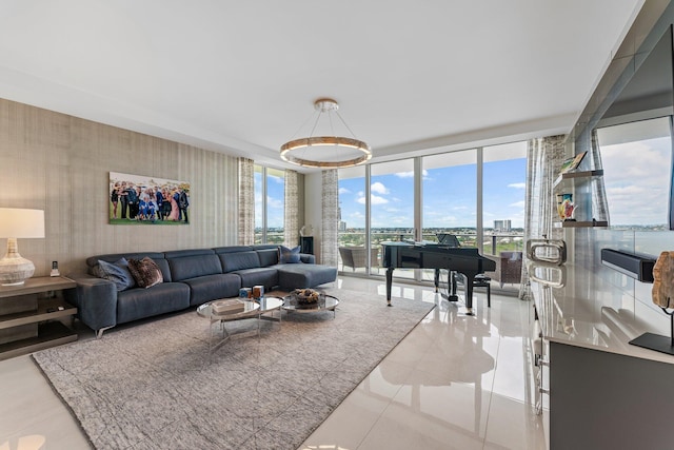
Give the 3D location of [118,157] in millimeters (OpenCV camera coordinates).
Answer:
(-3267, -1008, 4172)

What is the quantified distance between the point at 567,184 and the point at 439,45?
7.12 ft

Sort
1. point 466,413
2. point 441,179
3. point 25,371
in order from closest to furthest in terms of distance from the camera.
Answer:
point 466,413 < point 25,371 < point 441,179

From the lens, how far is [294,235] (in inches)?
291

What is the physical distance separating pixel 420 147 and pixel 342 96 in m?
2.40

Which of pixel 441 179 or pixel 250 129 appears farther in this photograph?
pixel 441 179

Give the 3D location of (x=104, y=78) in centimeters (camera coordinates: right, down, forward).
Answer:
(-253, -160, 304)

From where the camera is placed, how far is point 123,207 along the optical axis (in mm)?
4219

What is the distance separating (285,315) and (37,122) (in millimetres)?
3939

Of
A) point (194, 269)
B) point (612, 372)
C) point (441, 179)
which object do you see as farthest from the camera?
point (441, 179)

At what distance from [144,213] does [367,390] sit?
14.1ft

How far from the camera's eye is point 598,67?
2842 mm

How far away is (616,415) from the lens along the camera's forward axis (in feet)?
3.59

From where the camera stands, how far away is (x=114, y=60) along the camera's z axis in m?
2.72

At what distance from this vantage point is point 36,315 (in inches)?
114

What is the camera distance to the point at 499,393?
83.9 inches

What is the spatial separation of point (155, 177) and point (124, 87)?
1.66m

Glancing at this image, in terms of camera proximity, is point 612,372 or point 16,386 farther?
point 16,386

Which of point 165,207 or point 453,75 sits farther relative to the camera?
point 165,207

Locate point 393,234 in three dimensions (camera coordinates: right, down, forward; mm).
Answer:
(1303, 219, 6453)

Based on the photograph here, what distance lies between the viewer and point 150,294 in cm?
352

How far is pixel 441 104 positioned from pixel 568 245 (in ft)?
8.90

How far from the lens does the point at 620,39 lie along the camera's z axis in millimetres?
2340
